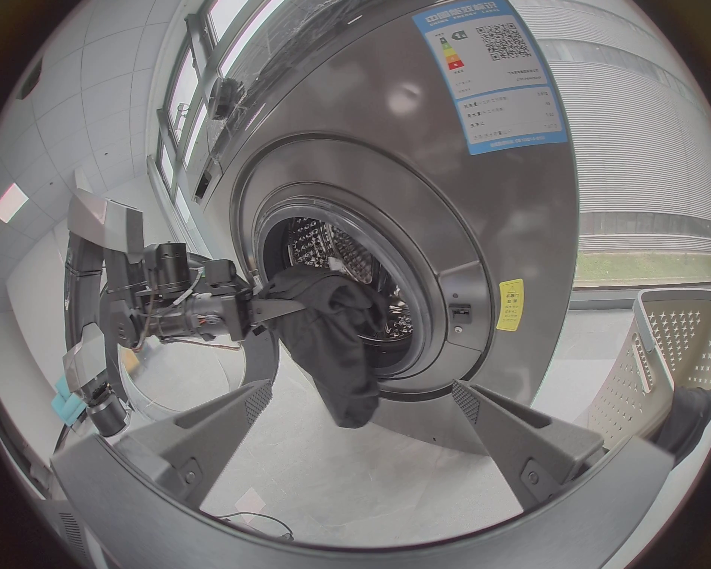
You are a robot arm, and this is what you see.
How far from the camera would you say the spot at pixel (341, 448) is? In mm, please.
479 millimetres.
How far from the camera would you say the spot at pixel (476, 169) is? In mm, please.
102 millimetres.
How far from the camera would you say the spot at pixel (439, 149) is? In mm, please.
108 millimetres.
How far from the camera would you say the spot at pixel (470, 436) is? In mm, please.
288 millimetres.
